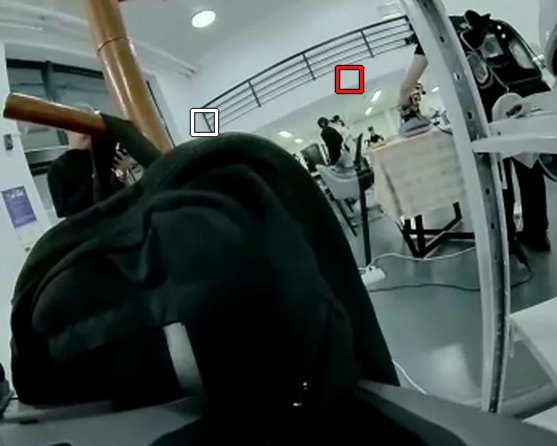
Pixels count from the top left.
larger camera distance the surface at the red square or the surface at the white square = surface at the white square
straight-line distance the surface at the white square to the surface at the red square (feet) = 11.6
